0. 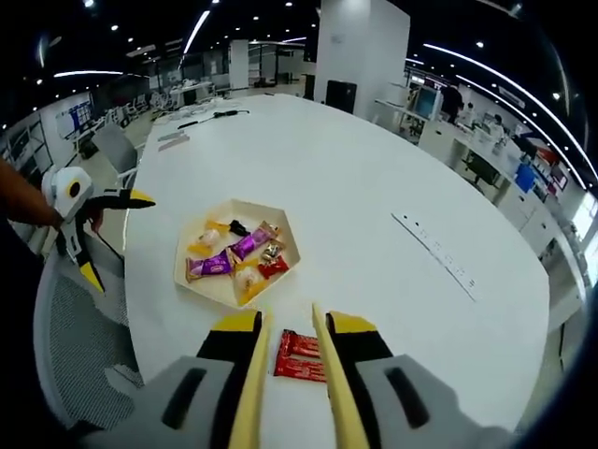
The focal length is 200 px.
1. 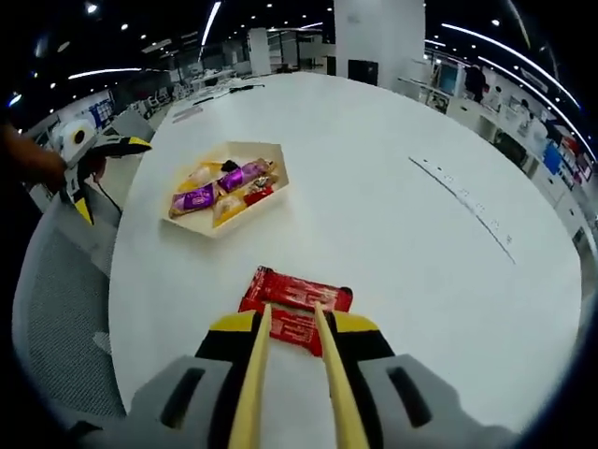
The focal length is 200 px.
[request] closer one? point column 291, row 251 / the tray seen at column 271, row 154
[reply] Point column 291, row 251, it seems.
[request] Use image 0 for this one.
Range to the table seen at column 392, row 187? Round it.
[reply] It's 51 centimetres away.
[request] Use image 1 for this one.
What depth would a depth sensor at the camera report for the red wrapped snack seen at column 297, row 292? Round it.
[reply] Depth: 17 centimetres.
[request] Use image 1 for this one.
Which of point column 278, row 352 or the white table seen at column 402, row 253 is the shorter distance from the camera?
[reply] Pretty sure it's point column 278, row 352.
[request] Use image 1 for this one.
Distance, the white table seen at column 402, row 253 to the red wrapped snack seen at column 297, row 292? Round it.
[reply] 13 centimetres
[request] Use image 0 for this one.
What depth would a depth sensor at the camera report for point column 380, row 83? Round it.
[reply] I'd say 214 centimetres.
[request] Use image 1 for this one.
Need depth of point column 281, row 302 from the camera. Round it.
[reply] 17 centimetres or so.
